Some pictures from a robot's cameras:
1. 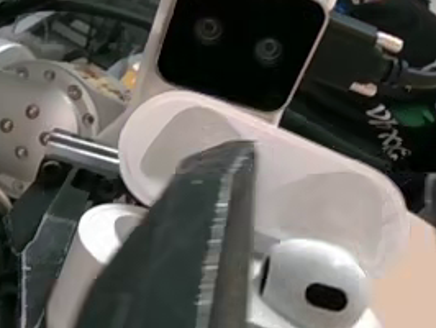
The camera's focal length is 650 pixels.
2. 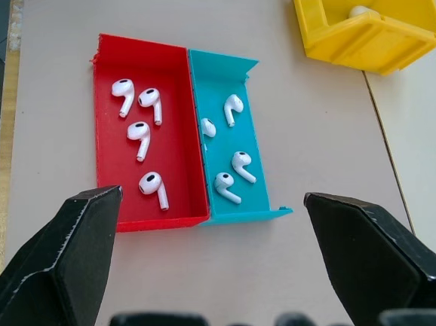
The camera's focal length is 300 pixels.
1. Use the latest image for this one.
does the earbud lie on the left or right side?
Left.
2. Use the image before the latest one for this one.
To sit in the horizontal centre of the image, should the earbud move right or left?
Left.
